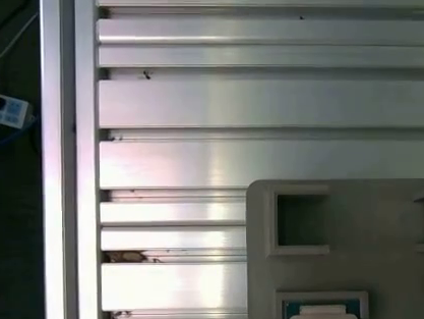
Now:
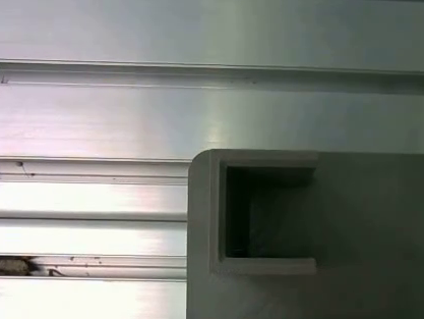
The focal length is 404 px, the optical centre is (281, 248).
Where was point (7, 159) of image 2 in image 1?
[126, 188]
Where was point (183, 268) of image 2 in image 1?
[238, 255]
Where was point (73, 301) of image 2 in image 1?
[171, 277]
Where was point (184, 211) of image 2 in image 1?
[240, 218]
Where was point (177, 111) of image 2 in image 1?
[234, 155]
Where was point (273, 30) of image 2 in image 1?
[294, 101]
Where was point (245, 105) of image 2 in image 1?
[278, 150]
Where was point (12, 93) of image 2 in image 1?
[130, 146]
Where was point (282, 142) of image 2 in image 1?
[302, 173]
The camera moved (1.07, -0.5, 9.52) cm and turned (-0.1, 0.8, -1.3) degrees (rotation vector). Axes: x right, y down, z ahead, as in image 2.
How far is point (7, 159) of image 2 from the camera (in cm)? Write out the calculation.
Same point in image 1: (126, 188)
Lens distortion: small
With the camera's turn undone = (126, 188) rotated by (0.1, -0.8, 1.3) degrees = (121, 183)
Parallax in x = 121 - 7 = 114 px
Pixels from centre = 121 - 281 = -160 px
Depth = (focal length * move right - pixels from centre * move ahead) / parallax = (404 * 1.07 - (-160) * 9.52) / 114 = (432.28 - (-1523.2)) / 114 = 1955.48 / 114 = 17.2 cm
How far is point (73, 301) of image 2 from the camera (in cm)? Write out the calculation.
Same point in image 1: (171, 277)
Lens distortion: small
With the camera's turn undone = (171, 277) rotated by (0.1, -0.8, 1.3) degrees = (164, 274)
Parallax in x = 164 - 73 = 91 px
Pixels from centre = 164 - 281 = -117 px
Depth = (focal length * move right - pixels from centre * move ahead) / parallax = (404 * 1.07 - (-117) * 9.52) / 91 = (432.28 - (-1113.84)) / 91 = 1546.12 / 91 = 17.0 cm
